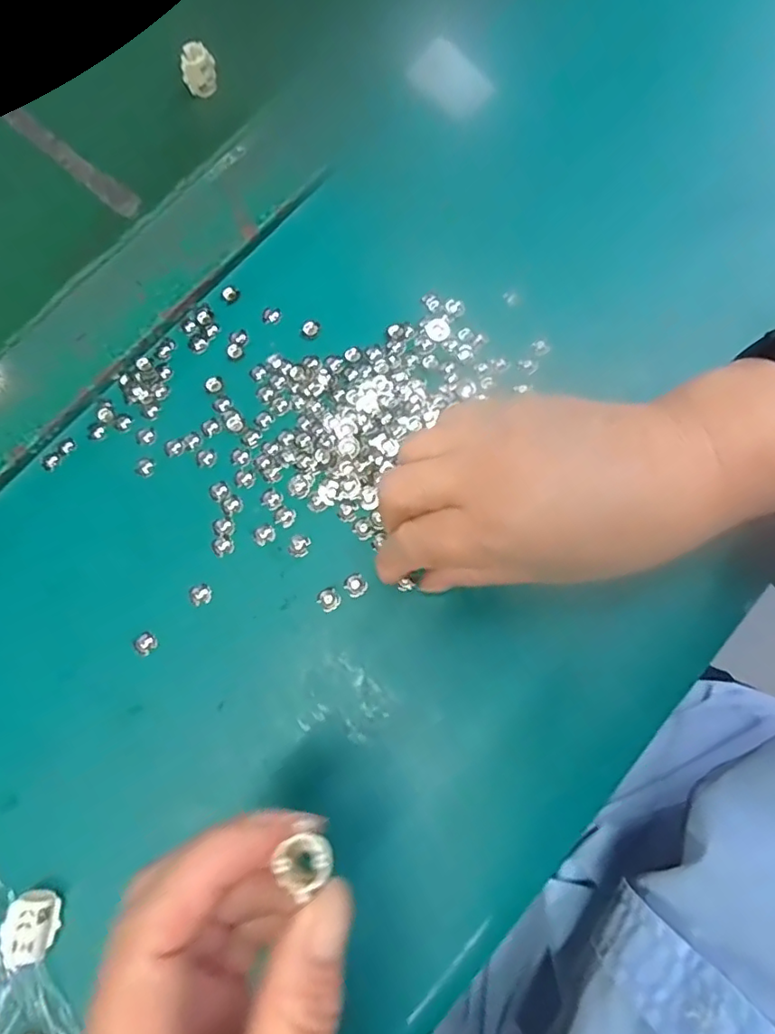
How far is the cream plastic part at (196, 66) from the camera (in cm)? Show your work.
Edge pixels: (196, 41), (201, 99)
True span ≈ 3.4 cm
Span in the image = √((201 − 196)² + (99 − 41)²) = 58 px
Focal length ≈ 580 px
Distance from the camera = focal length × true span ÷ span in the image = 580 × 3.4 ÷ 58 = 34.0 cm
